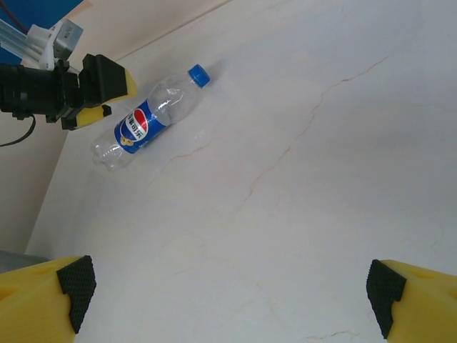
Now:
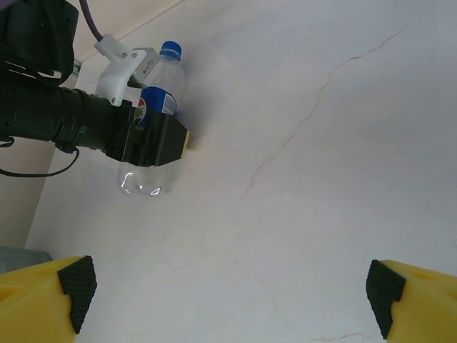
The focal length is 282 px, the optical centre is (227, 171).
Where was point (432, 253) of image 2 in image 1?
[412, 257]
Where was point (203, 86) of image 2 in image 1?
[205, 102]
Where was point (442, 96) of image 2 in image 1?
[421, 116]
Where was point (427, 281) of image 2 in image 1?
on the gripper
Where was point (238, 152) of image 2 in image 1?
[238, 164]
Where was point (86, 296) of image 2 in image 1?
on the gripper
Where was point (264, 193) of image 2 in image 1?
[261, 202]
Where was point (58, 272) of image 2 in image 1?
on the gripper
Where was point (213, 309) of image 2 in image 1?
[212, 312]
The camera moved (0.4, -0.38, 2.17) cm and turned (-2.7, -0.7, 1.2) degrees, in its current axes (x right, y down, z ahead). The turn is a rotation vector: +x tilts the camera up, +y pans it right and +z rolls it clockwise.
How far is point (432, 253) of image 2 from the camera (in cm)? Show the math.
In image 1: (412, 257)
Lens distortion: small
Corrected for the turn = (412, 257) rotated by (2.7, 0.7, -1.2) degrees = (416, 239)
Shift in x = 416 − 432 = -16 px
Pixels from centre = 416 − 227 = 189 px
Depth = (focal length × move right − pixels from centre × move ahead) ÷ shift = (282 × 0.4 − 189 × 2.17) ÷ (-16) = (112.8 − 410.13) ÷ (-16) = -297.33 ÷ (-16) = 18.6 cm
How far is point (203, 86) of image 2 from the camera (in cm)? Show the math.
In image 1: (205, 102)
Lens distortion: small
Corrected for the turn = (205, 102) rotated by (2.7, 0.7, -1.2) degrees = (207, 88)
Shift in x = 207 − 203 = 4 px, too small to triangulate
Depth by eye ≈ 39.6 cm
